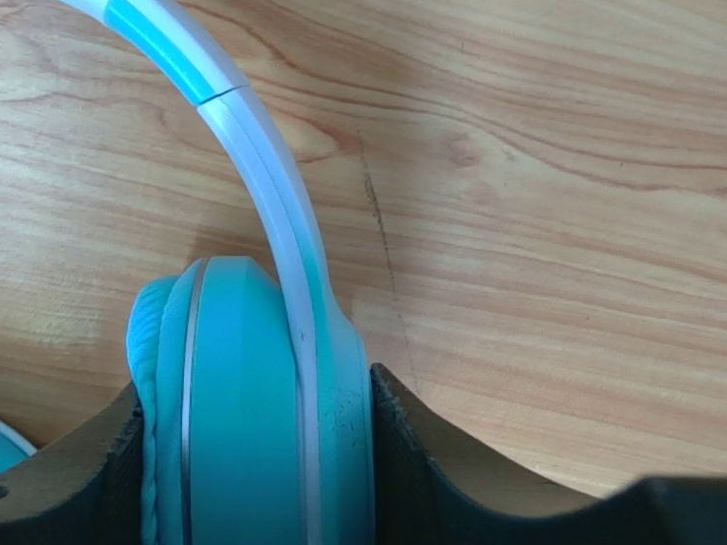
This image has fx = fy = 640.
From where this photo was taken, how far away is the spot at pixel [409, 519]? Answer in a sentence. The image puts the spot at pixel [409, 519] at a depth of 9.3 cm.
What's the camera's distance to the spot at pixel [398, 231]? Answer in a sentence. Along the camera's viewing axis, the spot at pixel [398, 231] is 17.1 cm out.
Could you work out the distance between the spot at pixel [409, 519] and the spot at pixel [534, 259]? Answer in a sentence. The actual distance between the spot at pixel [409, 519] and the spot at pixel [534, 259] is close to 10.2 cm.
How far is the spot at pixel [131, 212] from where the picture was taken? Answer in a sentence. The spot at pixel [131, 212] is at a depth of 15.9 cm.
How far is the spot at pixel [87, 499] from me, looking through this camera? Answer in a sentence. The spot at pixel [87, 499] has a depth from the camera of 6.8 cm.
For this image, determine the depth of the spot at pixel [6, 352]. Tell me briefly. The spot at pixel [6, 352] sits 17.0 cm from the camera.
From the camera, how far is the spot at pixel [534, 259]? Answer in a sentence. From the viewpoint of this photo, the spot at pixel [534, 259] is 17.9 cm away.
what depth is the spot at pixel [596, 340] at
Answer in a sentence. From the look of it, the spot at pixel [596, 340] is 19.2 cm from the camera.
